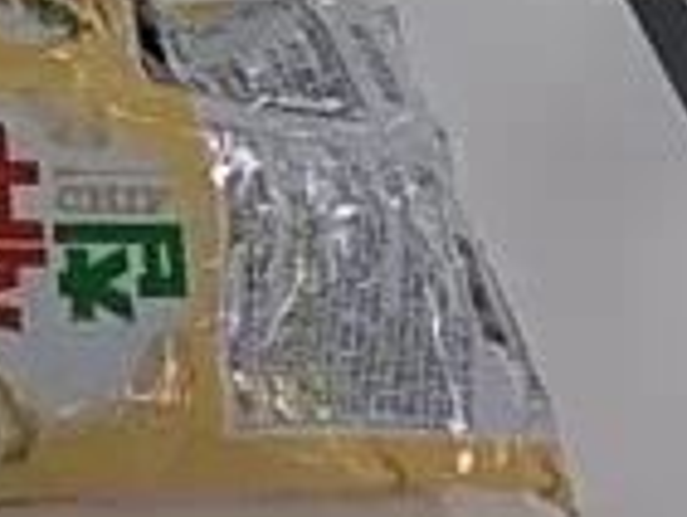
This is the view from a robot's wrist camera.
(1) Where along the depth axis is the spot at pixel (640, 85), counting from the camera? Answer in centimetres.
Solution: It's roughly 55.6 cm from the lens.
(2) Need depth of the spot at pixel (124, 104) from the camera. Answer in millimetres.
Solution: Roughly 247 mm from the viewpoint.
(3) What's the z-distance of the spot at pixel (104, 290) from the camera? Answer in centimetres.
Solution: The camera is 21.9 cm from the spot at pixel (104, 290).
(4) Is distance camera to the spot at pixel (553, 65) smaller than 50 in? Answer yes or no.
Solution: Yes.
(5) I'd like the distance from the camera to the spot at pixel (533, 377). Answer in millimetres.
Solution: The depth is 294 mm.
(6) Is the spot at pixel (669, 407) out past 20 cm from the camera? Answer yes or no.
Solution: Yes.
